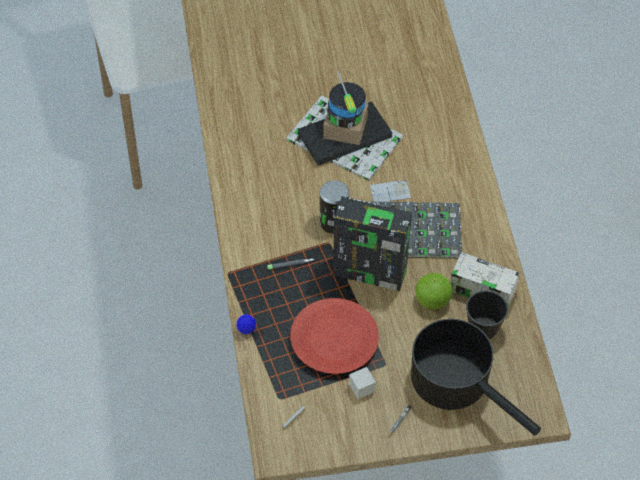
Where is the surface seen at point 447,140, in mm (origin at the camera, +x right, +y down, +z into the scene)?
(304, -238, 3594)

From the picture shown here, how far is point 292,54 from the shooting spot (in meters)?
3.751

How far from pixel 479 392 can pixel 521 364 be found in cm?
13.8

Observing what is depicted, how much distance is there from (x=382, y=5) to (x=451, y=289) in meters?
0.918

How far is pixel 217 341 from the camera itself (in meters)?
4.181

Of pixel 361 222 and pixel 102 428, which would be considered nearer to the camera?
pixel 361 222

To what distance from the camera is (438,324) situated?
3.192 meters

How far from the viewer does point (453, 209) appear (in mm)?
3461

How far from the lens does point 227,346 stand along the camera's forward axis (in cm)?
417.2

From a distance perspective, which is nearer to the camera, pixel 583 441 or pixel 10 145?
pixel 583 441

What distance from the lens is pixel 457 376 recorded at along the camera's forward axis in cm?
321.0

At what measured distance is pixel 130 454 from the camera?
3.975m

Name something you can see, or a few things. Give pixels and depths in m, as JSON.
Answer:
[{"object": "box", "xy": [371, 243], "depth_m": 3.224}, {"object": "cube", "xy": [362, 383], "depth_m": 3.156}]

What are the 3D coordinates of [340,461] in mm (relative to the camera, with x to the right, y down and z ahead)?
(42, 455, 3094)

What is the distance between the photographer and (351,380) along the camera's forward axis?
3172mm

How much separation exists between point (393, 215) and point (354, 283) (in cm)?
23.2

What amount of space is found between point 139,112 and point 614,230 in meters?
1.491

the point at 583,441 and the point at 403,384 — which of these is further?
the point at 583,441
